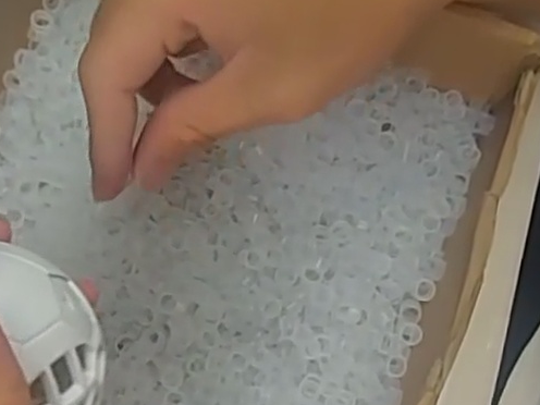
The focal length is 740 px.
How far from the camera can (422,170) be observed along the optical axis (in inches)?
12.16

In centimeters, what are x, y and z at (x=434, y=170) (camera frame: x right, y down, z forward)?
(6.8, -1.3, 30.9)

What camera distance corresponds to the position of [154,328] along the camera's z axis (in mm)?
292

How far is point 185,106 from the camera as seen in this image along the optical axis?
23.3 cm

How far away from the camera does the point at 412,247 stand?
29.5 cm

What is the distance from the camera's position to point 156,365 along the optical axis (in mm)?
291

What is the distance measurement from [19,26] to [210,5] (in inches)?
5.54

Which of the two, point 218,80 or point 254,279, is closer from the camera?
point 218,80

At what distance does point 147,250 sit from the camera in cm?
29.5

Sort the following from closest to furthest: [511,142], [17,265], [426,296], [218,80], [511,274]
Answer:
[17,265], [218,80], [511,142], [426,296], [511,274]

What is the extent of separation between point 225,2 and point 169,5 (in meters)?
0.015

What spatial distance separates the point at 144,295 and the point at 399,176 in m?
0.114

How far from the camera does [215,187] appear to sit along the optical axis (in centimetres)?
30.9

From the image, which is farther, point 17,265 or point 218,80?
point 218,80

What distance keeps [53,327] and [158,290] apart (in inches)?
4.79

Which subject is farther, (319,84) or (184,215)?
(184,215)

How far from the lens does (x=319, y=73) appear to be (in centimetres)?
22.5

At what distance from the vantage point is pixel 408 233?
0.973 feet

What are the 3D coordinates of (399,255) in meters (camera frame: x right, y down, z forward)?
(0.051, 0.021, 0.294)

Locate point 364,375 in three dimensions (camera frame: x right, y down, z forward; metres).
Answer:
(0.037, 0.067, 0.285)

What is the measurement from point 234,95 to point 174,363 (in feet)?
0.392

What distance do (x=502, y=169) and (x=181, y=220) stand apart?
126 millimetres

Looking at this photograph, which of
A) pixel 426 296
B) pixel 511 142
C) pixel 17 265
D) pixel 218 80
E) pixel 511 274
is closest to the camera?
pixel 17 265
